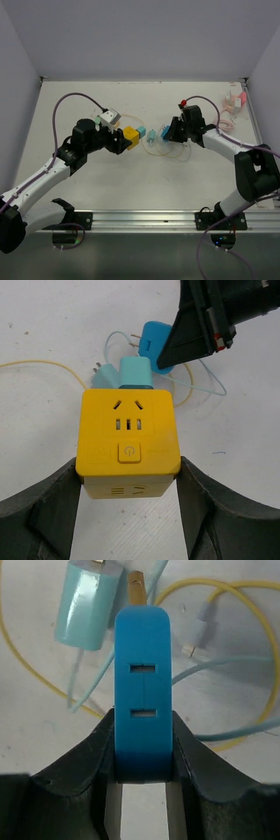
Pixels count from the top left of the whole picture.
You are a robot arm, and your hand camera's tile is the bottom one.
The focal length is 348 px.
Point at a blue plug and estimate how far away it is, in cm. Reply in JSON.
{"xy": [142, 680], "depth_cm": 9.7}
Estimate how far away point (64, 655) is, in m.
0.245
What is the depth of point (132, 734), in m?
0.098
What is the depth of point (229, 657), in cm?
18.6
